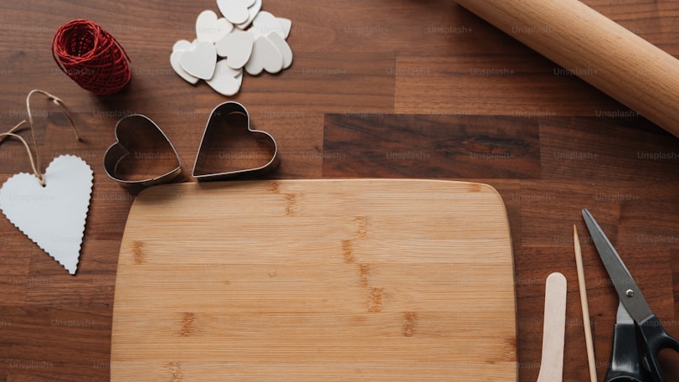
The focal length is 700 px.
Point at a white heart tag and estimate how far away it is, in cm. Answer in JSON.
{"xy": [52, 207], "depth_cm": 52.3}
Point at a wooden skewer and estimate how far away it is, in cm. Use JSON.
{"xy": [591, 353], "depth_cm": 49.9}
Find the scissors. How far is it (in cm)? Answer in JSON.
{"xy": [639, 354], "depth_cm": 49.7}
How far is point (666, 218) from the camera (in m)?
0.517
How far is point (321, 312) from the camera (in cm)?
49.5
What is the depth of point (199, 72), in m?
0.530
